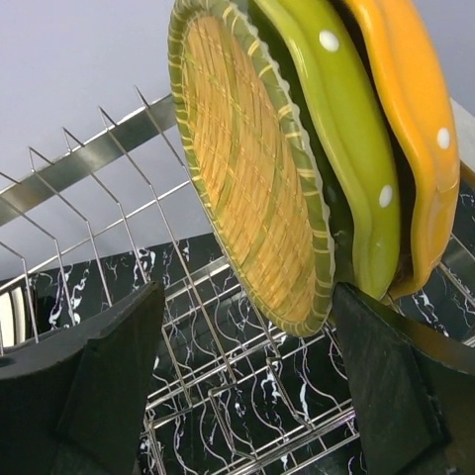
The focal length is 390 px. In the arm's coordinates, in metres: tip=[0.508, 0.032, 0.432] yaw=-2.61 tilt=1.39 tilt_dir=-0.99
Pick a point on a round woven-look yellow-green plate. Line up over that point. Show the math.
Round woven-look yellow-green plate: pixel (255, 177)
Going straight down, the gripper lands at: (335, 408)
Error right in the image ≈ -0.004 m
Error up in the image ≈ 0.080 m
Image right, in the arm's axes = (cos(yaw), sin(yaw)) = (cos(-2.61), sin(-2.61)) = (-0.862, -0.507)
Image up, in the arm's axes = (-sin(yaw), cos(yaw)) = (0.507, -0.862)
Move = error right · image right + error up · image up = -0.004 · (-0.862, -0.507) + 0.080 · (0.507, -0.862) = (0.044, -0.067) m
Goal = tip + move = (0.508, 0.032) + (0.044, -0.067) = (0.552, -0.035) m
Distance to move = √(0.044² + (-0.067)²) = 0.080 m
Lined up already (within 0.02 m)? 0.080 ≥ 0.02, so no
